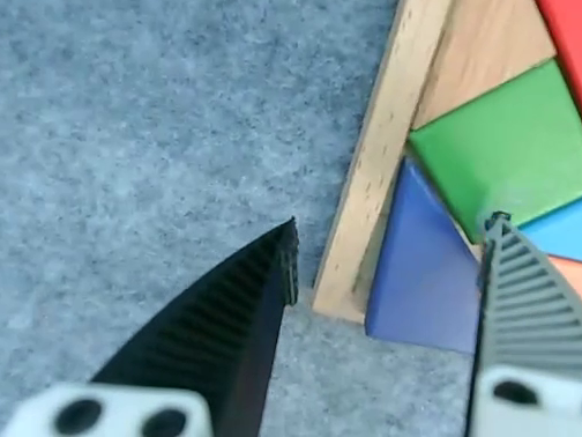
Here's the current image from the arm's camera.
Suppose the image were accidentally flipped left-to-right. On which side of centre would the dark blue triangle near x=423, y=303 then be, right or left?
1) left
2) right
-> 1)
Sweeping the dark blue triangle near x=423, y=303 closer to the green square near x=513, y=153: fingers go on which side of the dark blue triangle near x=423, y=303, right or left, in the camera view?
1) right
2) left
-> 2)
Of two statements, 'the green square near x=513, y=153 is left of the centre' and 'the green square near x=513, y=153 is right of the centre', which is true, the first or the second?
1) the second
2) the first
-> 1)
